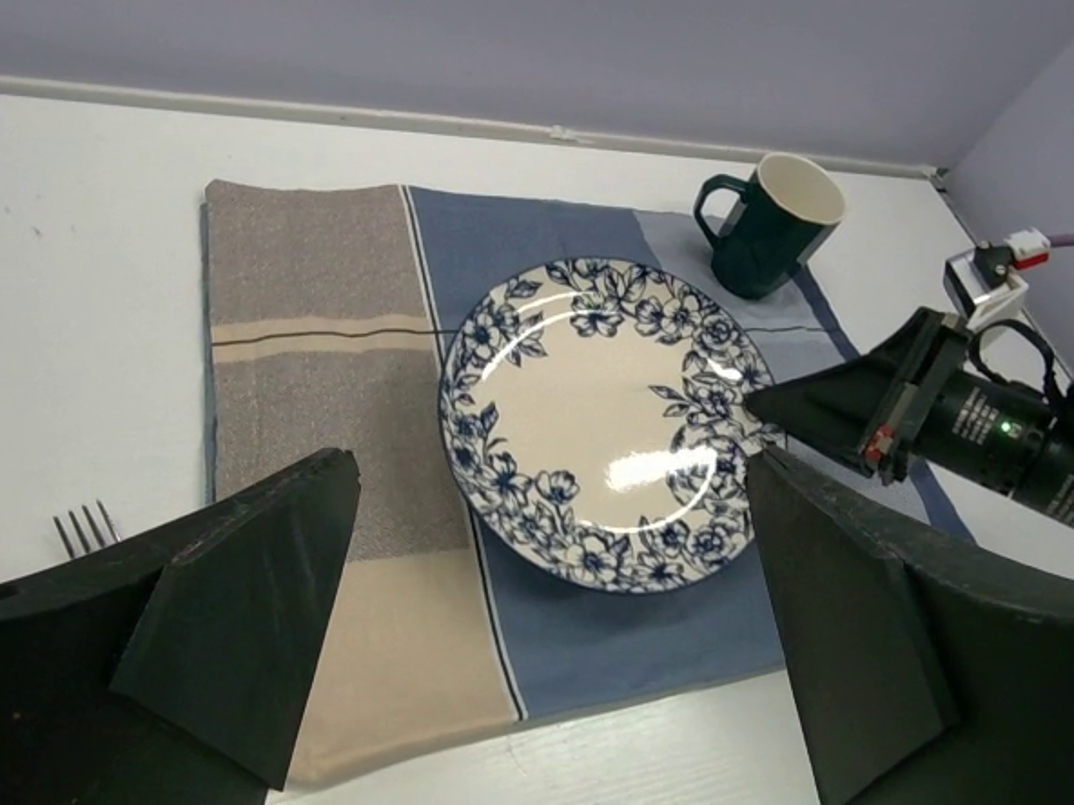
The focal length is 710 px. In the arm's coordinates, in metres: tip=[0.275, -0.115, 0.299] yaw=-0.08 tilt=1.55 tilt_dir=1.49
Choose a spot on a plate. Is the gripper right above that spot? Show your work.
Plate: at (601, 434)
Spot straight below the gripper: (404, 733)
Offset right in the picture ≈ 0.088 m
Offset up in the picture ≈ 0.163 m
Picture right, in the arm's axes = (cos(yaw), sin(yaw)) = (cos(-0.08), sin(-0.08)) = (0.997, -0.080)
Picture up, in the arm's axes = (-sin(yaw), cos(yaw)) = (0.080, 0.997)
Move = offset right × picture right + offset up × picture up = 0.088 × (0.997, -0.080) + 0.163 × (0.080, 0.997) = (0.101, 0.155) m
Target = tip + move = (0.275, -0.115) + (0.101, 0.155) = (0.376, 0.040) m
Length of the move = √(0.101² + 0.155²) = 0.185 m
Lined up (within 0.02 m)? 0.185 ≥ 0.02, so no
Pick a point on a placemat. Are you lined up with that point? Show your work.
Placemat: at (456, 642)
Spot straight below the gripper: (404, 733)
Offset right in the picture ≈ 0.022 m
Offset up in the picture ≈ 0.049 m
Picture right, in the arm's axes = (cos(yaw), sin(yaw)) = (cos(-0.08), sin(-0.08)) = (0.997, -0.080)
Picture up, in the arm's axes = (-sin(yaw), cos(yaw)) = (0.080, 0.997)
Move = offset right × picture right + offset up × picture up = 0.022 × (0.997, -0.080) + 0.049 × (0.080, 0.997) = (0.026, 0.047) m
Target = tip + move = (0.275, -0.115) + (0.026, 0.047) = (0.301, -0.068) m
Length of the move = √(0.026² + 0.047²) = 0.054 m
Lined up (within 0.02 m)? 0.054 ≥ 0.02, so no
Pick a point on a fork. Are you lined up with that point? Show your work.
Fork: at (109, 524)
Spot straight below the gripper: (404, 733)
Offset right in the picture ≈ -0.169 m
Offset up in the picture ≈ 0.092 m
Picture right, in the arm's axes = (cos(yaw), sin(yaw)) = (cos(-0.08), sin(-0.08)) = (0.997, -0.080)
Picture up, in the arm's axes = (-sin(yaw), cos(yaw)) = (0.080, 0.997)
Move = offset right × picture right + offset up × picture up = -0.169 × (0.997, -0.080) + 0.092 × (0.080, 0.997) = (-0.161, 0.105) m
Target = tip + move = (0.275, -0.115) + (-0.161, 0.105) = (0.114, -0.010) m
Length of the move = √((-0.161)² + 0.105²) = 0.192 m
Lined up (within 0.02 m)? 0.192 ≥ 0.02, so no
